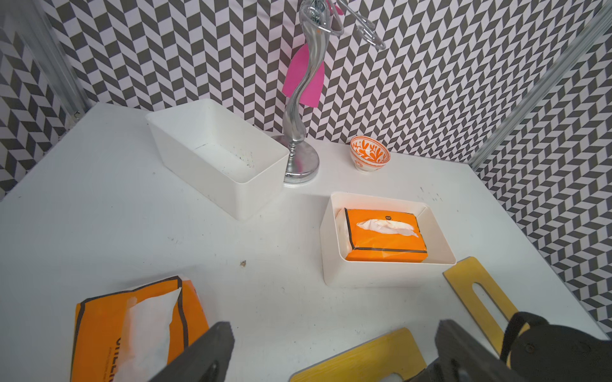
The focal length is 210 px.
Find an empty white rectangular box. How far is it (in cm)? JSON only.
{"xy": [258, 198], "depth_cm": 40.4}
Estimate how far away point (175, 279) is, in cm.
24.7
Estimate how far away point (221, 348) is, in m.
0.082
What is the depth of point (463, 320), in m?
0.400
